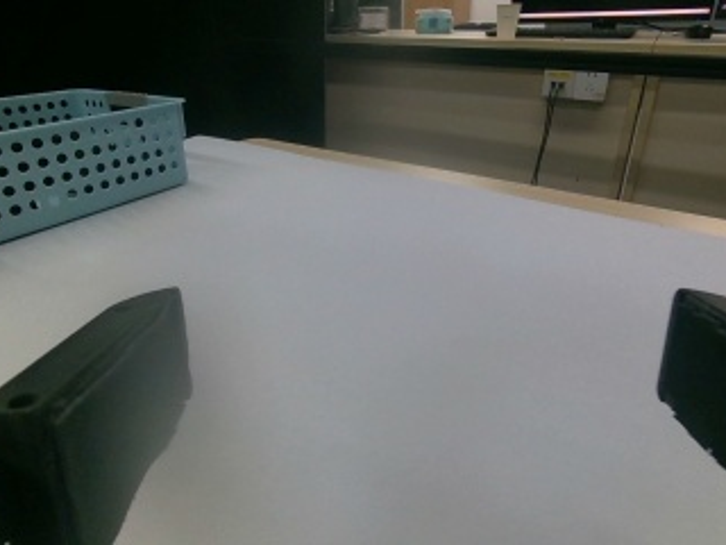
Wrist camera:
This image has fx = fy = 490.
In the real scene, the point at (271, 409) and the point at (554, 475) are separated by 12.6 cm, point to point.
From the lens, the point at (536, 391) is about 23.4 cm away.
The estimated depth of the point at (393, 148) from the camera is 170.7 cm.
